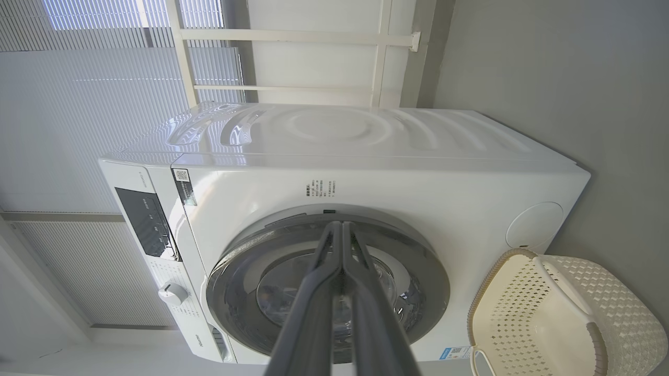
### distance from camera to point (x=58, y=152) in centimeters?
112.3 cm

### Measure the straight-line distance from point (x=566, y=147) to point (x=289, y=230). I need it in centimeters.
52.3 cm

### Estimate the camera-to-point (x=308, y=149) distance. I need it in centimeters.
42.9 cm

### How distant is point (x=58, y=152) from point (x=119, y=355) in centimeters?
128.3 cm

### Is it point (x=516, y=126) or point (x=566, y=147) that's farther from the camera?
Point (x=516, y=126)

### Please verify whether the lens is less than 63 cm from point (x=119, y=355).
No

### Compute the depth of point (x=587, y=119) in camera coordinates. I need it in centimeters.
42.5 cm

